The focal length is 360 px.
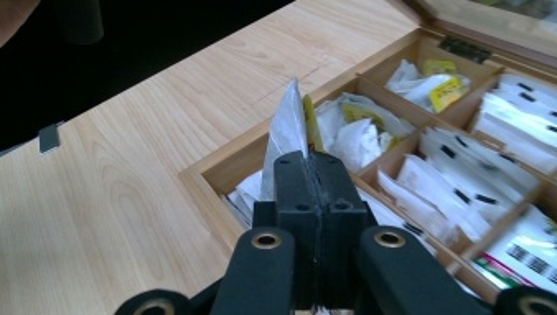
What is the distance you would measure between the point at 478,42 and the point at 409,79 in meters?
0.05

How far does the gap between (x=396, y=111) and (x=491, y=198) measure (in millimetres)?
87

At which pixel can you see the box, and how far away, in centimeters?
[215,173], 23.6 centimeters

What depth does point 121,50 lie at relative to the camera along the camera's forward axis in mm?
660

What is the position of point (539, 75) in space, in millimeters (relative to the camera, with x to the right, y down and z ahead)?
(171, -54, 234)

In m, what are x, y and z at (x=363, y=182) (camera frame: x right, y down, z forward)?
(0.048, 0.014, 0.203)

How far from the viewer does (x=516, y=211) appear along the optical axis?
6.96 inches

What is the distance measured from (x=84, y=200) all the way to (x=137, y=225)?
2.83 inches

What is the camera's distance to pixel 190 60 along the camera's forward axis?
474 millimetres

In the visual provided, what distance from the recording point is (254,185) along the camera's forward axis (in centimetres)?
24.1

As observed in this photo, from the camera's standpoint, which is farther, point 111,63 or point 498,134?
point 111,63

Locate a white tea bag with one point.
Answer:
[285, 127]

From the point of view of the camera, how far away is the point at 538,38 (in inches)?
8.87

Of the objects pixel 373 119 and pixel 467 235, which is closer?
pixel 467 235

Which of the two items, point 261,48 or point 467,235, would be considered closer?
point 467,235

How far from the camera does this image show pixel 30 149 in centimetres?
40.4

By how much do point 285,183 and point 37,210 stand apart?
13.43 inches

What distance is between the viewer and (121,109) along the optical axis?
42.6 cm

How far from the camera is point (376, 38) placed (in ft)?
1.42
